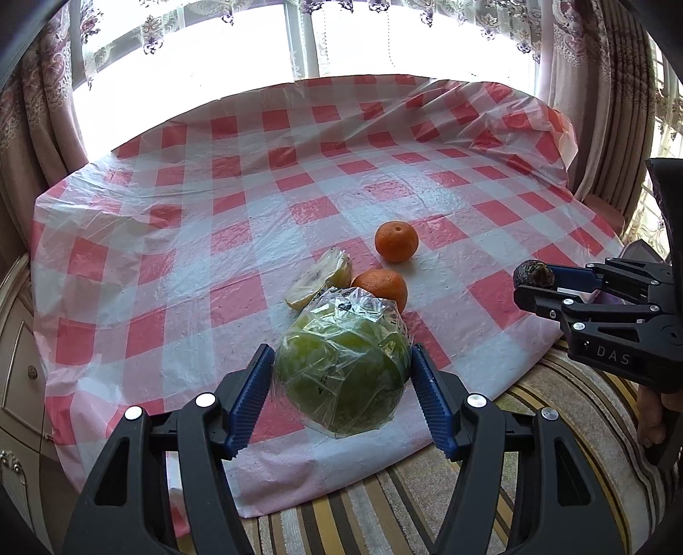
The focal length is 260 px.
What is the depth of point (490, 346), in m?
0.179
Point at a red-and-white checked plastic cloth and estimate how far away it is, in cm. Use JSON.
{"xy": [169, 251], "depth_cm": 30.9}
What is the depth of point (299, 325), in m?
0.108
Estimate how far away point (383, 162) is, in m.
0.438
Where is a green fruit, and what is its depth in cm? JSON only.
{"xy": [340, 363], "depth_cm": 9.0}
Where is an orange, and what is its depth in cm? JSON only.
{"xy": [385, 284], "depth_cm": 18.5}
